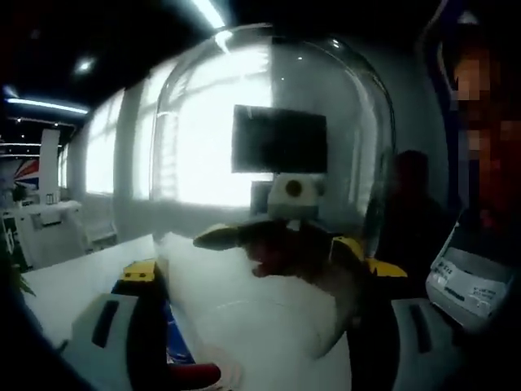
Q: The spot at (322, 99) — depth?
A) 18 feet
B) 11 feet
C) 4 feet
D) 6 feet
A: C) 4 feet
Q: How far is the spot at (136, 131) to the spot at (144, 94)?
A) 3 feet
B) 2 feet
C) 1 foot
D) 4 feet
A: B) 2 feet
Q: Which is the far one, the spot at (148, 100) or the spot at (331, 102)?
A) the spot at (148, 100)
B) the spot at (331, 102)
A: A) the spot at (148, 100)
Q: In this picture, how far from the camera is the spot at (120, 193)?
A) 6 feet
B) 3 feet
A: A) 6 feet
Q: Find the distance between the spot at (151, 81) and the camera.
A) 6 feet
B) 3 feet
A: A) 6 feet
Q: Tell me if the spot at (136, 131) is nearer to the camera than 10 feet.
A) No
B) Yes
A: B) Yes
Q: Say the depth of the spot at (144, 94).
A) 8 feet
B) 11 feet
C) 6 feet
D) 16 feet
A: C) 6 feet
